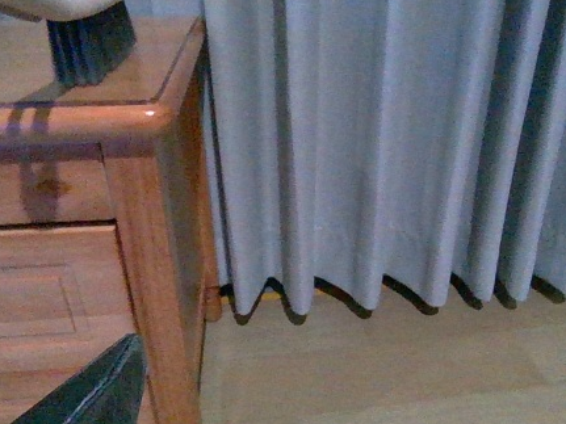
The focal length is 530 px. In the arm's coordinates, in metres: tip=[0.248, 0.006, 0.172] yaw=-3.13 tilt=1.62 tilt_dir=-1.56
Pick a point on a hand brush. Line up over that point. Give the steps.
Hand brush: at (37, 8)
Spot straight below the gripper: below the picture
Gap right in the picture ≈ -0.196 m
Gap up in the picture ≈ 0.312 m
Picture right, in the arm's axes = (cos(yaw), sin(yaw)) = (cos(-3.13), sin(-3.13)) = (-1.000, -0.012)
Picture up, in the arm's axes = (-sin(yaw), cos(yaw)) = (0.012, -1.000)
Move = gap right * picture right + gap up * picture up = -0.196 * (-1.000, -0.012) + 0.312 * (0.012, -1.000) = (0.200, -0.310) m
Target = tip + move = (0.248, 0.006) + (0.200, -0.310) = (0.448, -0.304) m
Length of the move = sqrt(0.200^2 + (-0.310)^2) = 0.369 m
Lined up already (within 0.02 m)? 0.369 >= 0.02, so no
